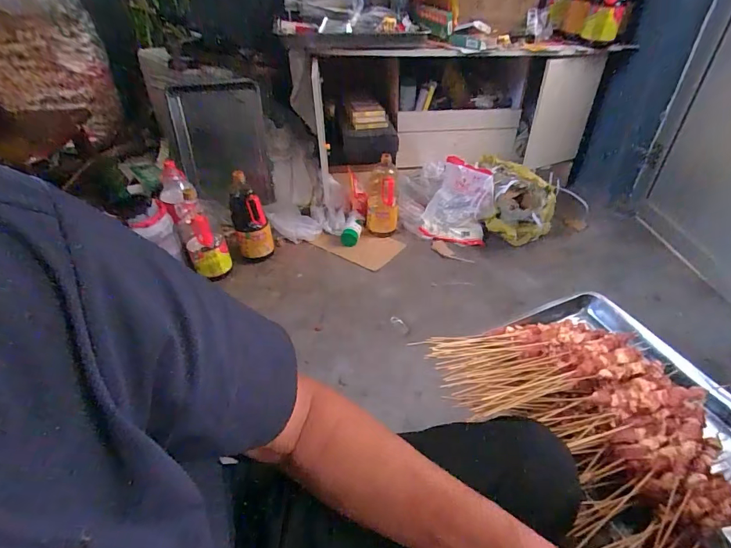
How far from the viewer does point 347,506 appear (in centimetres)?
31.7

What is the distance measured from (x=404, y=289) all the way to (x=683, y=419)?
817 mm

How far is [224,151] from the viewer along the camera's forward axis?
1500mm

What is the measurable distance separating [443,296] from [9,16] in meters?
1.45

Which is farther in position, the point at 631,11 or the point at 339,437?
the point at 631,11

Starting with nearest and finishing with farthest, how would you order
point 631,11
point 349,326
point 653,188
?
point 349,326 < point 631,11 < point 653,188

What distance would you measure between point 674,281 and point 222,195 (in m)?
1.43

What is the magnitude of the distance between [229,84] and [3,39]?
1.988 ft

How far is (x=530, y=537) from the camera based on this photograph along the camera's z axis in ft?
0.87

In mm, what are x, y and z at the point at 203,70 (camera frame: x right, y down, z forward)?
(-520, -658, 1396)

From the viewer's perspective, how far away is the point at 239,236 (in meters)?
1.32

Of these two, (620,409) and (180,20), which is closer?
(620,409)

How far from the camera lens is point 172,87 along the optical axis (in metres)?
1.45

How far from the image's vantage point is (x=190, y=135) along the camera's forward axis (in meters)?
1.49

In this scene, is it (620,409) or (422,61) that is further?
(422,61)

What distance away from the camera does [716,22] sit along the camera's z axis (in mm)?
1183

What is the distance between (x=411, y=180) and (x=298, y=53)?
1.803 feet

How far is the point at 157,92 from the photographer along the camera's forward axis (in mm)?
1468

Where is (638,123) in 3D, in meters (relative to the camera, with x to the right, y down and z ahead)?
(1.044, -0.574, 1.522)

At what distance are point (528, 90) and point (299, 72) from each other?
783 mm

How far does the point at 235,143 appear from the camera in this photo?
58.14 inches

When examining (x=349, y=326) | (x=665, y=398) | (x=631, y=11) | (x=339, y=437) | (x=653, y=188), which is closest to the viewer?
(x=339, y=437)

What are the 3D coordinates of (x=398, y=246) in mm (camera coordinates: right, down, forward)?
(119, -93, 1422)
